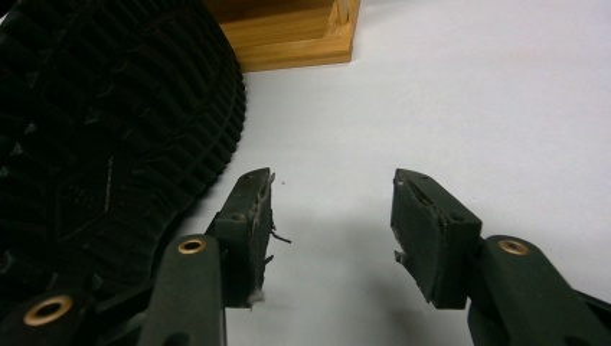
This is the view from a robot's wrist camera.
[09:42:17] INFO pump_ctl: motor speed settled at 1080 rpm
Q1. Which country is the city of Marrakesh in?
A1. Marrakesh is in Morocco.

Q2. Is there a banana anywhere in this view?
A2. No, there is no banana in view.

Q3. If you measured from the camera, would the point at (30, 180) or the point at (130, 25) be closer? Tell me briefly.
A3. Going with the point at (30, 180).

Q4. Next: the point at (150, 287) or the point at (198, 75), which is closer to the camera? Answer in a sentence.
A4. The point at (150, 287) is the nearer one.

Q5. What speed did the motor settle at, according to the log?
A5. 1080 rpm

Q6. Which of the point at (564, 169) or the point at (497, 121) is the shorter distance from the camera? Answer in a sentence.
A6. The point at (564, 169) is nearer.

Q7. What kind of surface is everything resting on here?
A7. Things are resting on a plain, flat white surface.

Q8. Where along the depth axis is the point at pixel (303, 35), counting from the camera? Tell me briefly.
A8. 242 millimetres from the camera.

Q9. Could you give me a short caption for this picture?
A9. An open robotic gripper hovers near a black textured object and a piece of wood.

